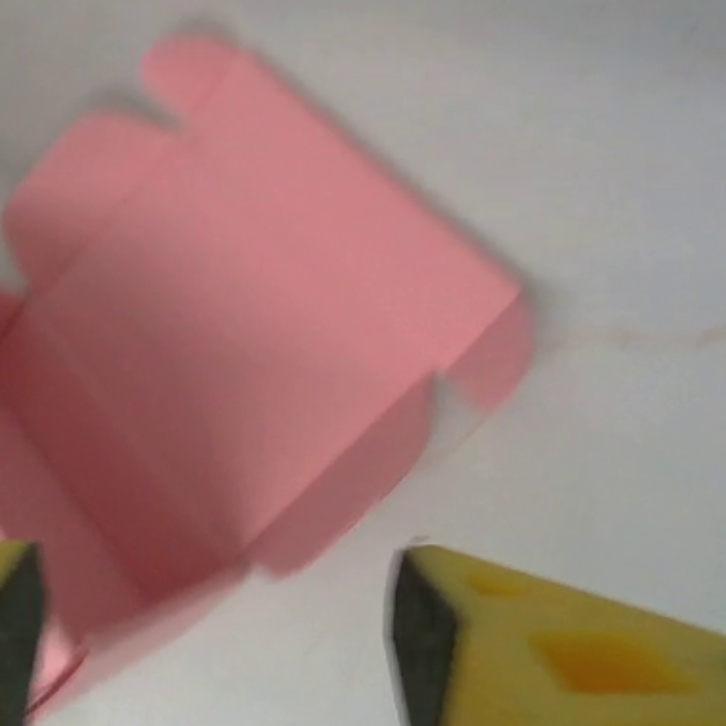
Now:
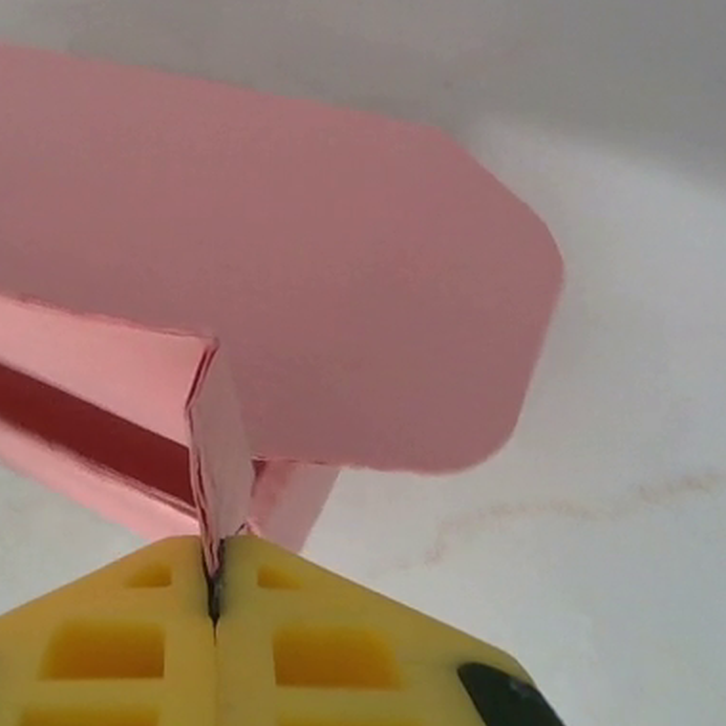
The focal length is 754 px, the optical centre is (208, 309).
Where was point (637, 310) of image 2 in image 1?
[320, 391]
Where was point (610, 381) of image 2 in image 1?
[313, 440]
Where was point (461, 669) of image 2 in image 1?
on the gripper
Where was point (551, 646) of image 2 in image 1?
[311, 632]
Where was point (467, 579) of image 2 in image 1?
[252, 598]
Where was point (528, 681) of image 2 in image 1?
on the gripper
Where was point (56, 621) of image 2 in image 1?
on the gripper
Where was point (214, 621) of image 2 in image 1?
on the gripper
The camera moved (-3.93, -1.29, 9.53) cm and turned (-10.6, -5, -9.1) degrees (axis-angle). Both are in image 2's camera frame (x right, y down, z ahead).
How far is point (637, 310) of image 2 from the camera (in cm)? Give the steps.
Same point in image 1: (320, 391)
Lens distortion: small
Corrected for the turn = (320, 391) rotated by (10.6, 5, 9.1) degrees = (384, 274)
Shift in x = 384 - 637 = -253 px
Pixels from centre = 384 - 208 = 176 px
Depth = (focal length * move right - pixels from centre * move ahead) / shift = (754 * (-3.93) - 176 * 9.53) / (-253) = (-2963.22 - 1677.28) / (-253) = -4640.5 / (-253) = 18.3 cm
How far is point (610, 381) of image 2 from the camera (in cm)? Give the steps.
Same point in image 1: (313, 440)
Lens distortion: small
Corrected for the turn = (313, 440) rotated by (10.6, 5, 9.1) degrees = (367, 321)
Shift in x = 367 - 610 = -243 px
Pixels from centre = 367 - 208 = 159 px
Depth = (focal length * move right - pixels from centre * move ahead) / shift = (754 * (-3.93) - 159 * 9.53) / (-243) = (-2963.22 - 1515.27) / (-243) = -4478.49 / (-243) = 18.4 cm
